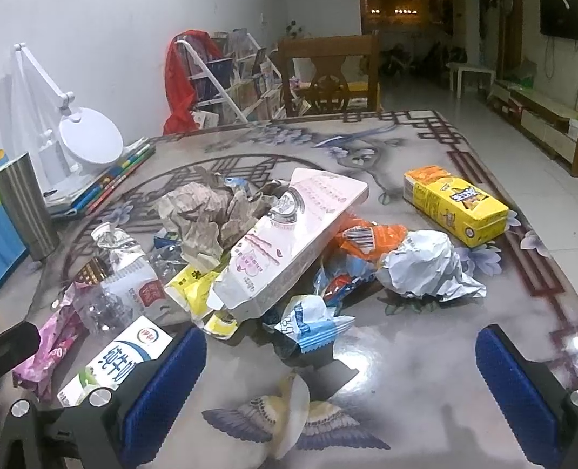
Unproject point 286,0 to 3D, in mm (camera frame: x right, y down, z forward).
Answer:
(-130, -2521, 2952)

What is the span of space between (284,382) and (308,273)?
0.310 ft

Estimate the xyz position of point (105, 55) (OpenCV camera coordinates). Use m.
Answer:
(-0.565, -0.514, 0.767)

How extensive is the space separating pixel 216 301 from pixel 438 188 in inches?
10.53

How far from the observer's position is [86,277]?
33.1 cm

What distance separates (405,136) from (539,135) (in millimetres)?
2571

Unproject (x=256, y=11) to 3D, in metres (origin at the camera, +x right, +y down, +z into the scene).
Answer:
(-0.312, -1.671, 2.092)

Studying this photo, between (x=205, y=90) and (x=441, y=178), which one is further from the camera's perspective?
(x=205, y=90)

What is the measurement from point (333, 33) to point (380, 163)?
11.313ft

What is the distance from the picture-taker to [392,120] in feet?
2.28

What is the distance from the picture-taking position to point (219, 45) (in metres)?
1.30

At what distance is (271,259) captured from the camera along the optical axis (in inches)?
9.00

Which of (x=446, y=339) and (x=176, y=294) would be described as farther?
(x=176, y=294)

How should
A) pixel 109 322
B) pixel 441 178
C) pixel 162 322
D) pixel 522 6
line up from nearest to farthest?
pixel 109 322 < pixel 162 322 < pixel 441 178 < pixel 522 6

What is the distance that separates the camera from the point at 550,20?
6.218 ft

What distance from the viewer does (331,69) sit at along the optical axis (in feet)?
3.87

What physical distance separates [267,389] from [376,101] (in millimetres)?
1183

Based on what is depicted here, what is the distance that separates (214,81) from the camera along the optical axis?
113.6 centimetres

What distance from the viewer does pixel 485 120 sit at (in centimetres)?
285.2

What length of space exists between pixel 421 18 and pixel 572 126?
3.64 meters

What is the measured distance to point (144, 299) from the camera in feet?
0.90

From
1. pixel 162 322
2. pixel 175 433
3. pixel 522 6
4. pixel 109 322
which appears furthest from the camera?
pixel 522 6
